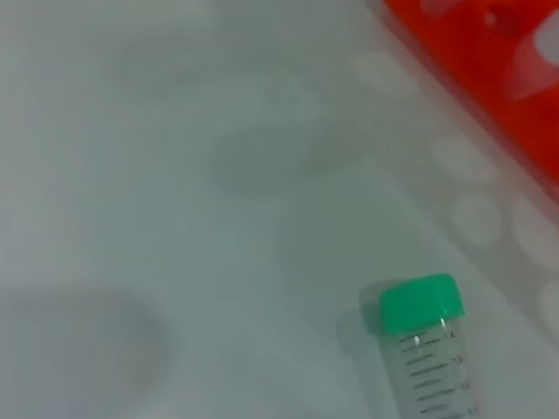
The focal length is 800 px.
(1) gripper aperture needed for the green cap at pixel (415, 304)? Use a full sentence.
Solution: The width across the green cap at pixel (415, 304) works out to 1.2 cm.
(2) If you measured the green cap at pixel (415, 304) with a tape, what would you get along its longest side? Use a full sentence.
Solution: At its longest, the green cap at pixel (415, 304) measures roughly 2.0 cm.
